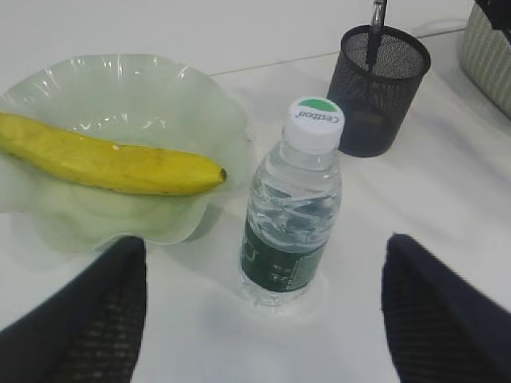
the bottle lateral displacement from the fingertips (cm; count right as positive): 1.9
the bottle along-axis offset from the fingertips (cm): 16.3
